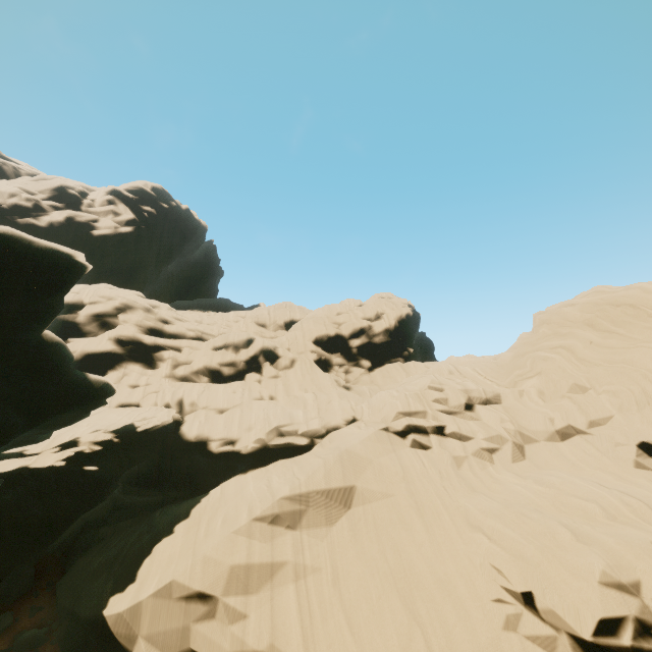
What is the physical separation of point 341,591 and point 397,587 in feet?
7.61

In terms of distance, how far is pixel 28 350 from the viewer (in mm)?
9258

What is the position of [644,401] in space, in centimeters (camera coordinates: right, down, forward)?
(1559, 372, 1596)

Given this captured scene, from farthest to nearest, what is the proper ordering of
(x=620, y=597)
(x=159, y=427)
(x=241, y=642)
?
(x=159, y=427)
(x=241, y=642)
(x=620, y=597)

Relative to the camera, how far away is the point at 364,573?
13812 mm

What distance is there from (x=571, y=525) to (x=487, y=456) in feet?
18.0

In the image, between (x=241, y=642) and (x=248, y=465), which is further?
(x=248, y=465)

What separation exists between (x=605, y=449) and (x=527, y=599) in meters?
9.01

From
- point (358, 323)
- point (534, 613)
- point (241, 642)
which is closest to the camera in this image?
point (534, 613)

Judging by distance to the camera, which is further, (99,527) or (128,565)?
(99,527)

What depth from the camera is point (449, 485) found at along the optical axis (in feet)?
53.0

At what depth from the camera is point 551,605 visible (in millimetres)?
10234

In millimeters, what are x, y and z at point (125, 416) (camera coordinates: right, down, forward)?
(-13241, 5963, 21562)

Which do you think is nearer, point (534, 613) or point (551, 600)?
point (551, 600)

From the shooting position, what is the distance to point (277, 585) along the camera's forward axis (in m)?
13.7

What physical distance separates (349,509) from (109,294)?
1200 inches

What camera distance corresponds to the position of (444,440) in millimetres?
18203

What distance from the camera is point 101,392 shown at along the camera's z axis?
10.6m

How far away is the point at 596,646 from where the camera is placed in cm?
959

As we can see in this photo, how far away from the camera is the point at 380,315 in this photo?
38.0 m

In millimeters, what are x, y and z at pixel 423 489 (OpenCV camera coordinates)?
(4763, 8005, 15961)

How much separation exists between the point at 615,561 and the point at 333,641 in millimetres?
10061

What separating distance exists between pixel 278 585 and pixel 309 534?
7.40ft
